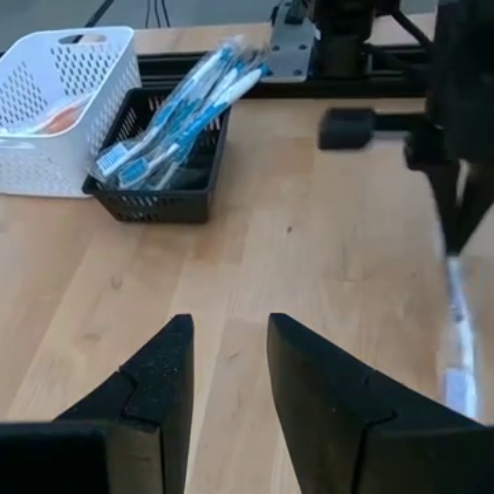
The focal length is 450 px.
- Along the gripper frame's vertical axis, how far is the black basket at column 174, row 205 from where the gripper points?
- 3.6 centimeters down
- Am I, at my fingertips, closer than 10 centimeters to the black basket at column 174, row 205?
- no
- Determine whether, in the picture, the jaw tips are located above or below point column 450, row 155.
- below
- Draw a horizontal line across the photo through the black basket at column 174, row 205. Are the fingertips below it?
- yes
